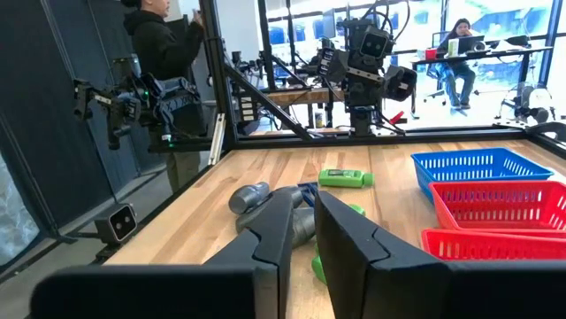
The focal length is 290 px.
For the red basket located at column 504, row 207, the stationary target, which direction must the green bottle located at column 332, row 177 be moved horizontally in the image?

Right

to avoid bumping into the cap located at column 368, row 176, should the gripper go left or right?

Left

